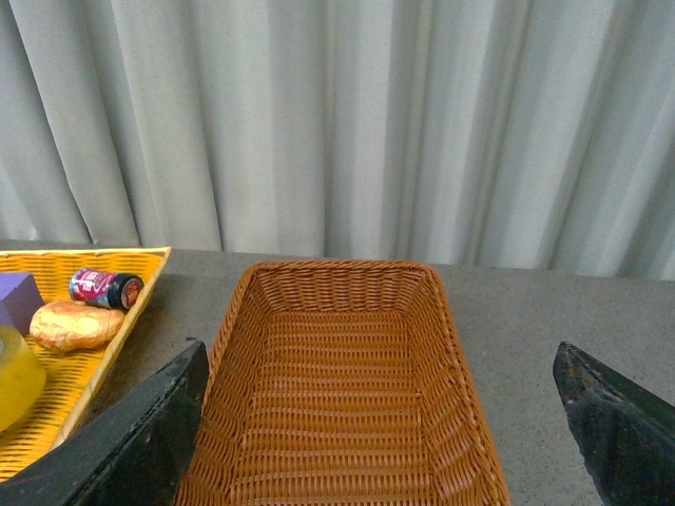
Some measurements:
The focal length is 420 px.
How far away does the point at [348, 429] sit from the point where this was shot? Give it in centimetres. 39.2
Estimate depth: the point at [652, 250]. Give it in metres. 0.647
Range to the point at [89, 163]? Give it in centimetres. 61.9
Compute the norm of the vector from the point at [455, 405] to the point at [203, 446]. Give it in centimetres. 21.6
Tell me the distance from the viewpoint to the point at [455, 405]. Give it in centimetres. 37.0
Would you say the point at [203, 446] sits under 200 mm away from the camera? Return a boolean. False
